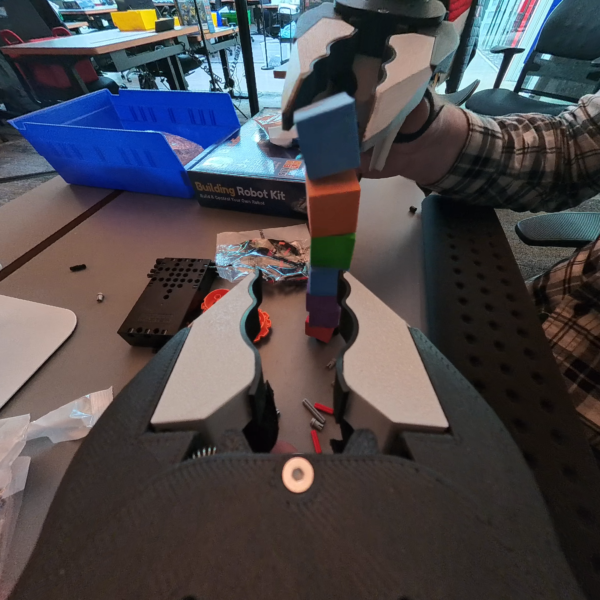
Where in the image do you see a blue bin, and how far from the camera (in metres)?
(107, 152), 0.388 metres

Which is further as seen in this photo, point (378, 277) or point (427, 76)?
point (378, 277)

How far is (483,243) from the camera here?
0.995 feet

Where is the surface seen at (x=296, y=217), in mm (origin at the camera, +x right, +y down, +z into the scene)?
(-5, -124, 380)

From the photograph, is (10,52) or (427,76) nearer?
(427,76)

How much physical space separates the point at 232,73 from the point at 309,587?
14.374 feet

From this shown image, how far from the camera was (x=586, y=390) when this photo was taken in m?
0.24

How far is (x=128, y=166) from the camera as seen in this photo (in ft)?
1.31

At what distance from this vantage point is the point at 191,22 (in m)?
2.22

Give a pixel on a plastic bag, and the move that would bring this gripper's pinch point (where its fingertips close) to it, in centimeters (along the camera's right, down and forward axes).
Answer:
(263, 256), offset (-4.5, -3.8, 15.8)

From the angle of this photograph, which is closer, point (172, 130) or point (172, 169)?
point (172, 169)

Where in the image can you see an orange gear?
[214, 297]

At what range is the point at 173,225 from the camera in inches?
14.91

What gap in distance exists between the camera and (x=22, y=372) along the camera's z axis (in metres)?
0.23

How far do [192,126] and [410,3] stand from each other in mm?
491

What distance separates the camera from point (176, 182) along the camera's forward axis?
1.320 feet

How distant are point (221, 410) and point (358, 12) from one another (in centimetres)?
23.5

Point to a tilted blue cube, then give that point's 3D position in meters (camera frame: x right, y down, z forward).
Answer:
(327,146), at (0.012, -0.067, 0.110)

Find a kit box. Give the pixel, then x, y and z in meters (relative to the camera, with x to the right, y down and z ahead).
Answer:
(240, 191), at (-0.087, -0.158, 0.368)

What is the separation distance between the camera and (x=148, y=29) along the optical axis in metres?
2.07

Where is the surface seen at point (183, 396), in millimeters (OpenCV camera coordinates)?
(-32, 26, 68)

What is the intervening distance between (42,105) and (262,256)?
3.12 meters

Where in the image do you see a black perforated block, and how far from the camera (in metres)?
[168,302], 0.252 metres
